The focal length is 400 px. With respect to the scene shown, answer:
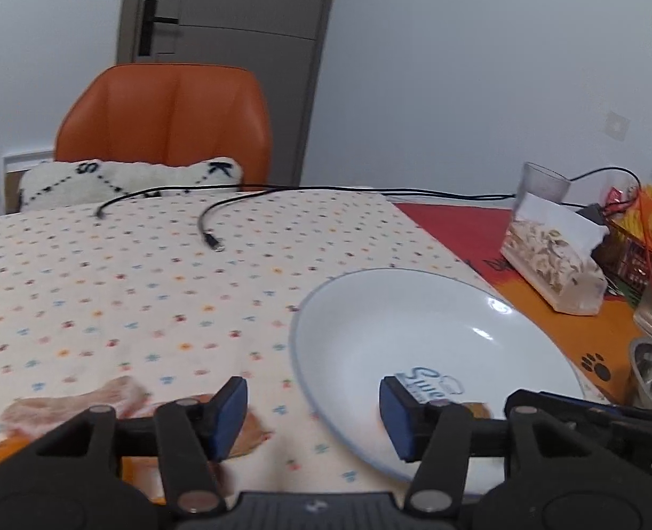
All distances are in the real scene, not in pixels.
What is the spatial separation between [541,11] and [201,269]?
971mm

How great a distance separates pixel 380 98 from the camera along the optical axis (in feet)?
4.331

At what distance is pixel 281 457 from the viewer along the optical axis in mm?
196

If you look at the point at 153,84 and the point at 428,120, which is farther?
the point at 428,120

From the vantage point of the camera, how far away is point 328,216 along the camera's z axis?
0.487 meters

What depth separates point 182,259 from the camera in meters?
0.352

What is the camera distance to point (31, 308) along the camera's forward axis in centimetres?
24.9

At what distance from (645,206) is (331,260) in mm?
616

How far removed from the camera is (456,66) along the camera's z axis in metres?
0.995

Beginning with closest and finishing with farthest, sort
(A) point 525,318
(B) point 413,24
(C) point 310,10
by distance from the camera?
(A) point 525,318 → (B) point 413,24 → (C) point 310,10

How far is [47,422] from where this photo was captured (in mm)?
154

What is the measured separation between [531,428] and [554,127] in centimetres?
91.1

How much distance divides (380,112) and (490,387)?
1237mm

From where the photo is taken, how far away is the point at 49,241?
0.337 meters

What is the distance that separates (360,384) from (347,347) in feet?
0.099

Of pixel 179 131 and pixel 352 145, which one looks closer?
pixel 179 131

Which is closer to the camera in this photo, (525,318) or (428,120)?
(525,318)

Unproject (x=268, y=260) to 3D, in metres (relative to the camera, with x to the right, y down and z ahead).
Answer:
(-0.054, -0.004, 0.374)

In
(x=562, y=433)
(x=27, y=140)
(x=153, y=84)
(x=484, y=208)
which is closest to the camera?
(x=562, y=433)

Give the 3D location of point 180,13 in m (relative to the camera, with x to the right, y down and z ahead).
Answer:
(-0.561, -1.004, 1.260)

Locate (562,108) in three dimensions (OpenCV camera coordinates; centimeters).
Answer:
(53.7, -36.5, 73.9)

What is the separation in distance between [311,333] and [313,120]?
1.658 m

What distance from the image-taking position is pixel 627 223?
0.576 meters
